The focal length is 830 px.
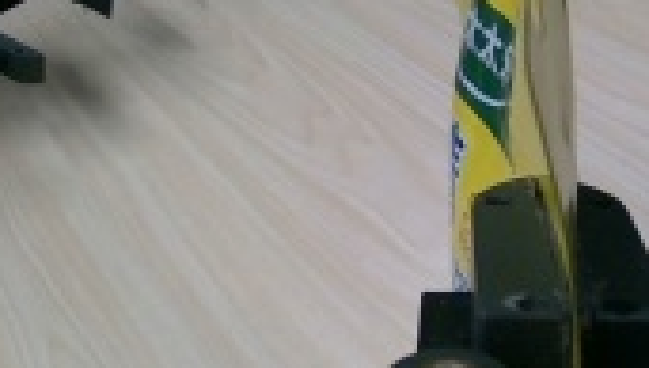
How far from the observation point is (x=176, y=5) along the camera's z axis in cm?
63.2

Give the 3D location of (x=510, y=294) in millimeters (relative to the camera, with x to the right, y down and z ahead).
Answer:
(18, 11, 78)

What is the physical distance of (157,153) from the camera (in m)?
0.513

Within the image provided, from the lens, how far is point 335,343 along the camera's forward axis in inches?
14.64

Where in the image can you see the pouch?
(510, 89)

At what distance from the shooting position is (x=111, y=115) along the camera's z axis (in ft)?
1.825

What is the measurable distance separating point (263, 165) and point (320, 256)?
0.083 m

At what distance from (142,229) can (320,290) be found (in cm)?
12.4

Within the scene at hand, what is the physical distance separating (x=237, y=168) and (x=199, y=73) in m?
0.107

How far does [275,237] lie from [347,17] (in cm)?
18.4

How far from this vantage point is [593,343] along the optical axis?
74 mm

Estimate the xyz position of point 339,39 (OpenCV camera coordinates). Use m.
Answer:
(0.011, -0.092, 0.533)

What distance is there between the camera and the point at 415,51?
49.8 centimetres

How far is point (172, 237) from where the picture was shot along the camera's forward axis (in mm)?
457

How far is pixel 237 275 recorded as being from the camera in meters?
0.422

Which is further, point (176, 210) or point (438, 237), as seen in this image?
point (176, 210)
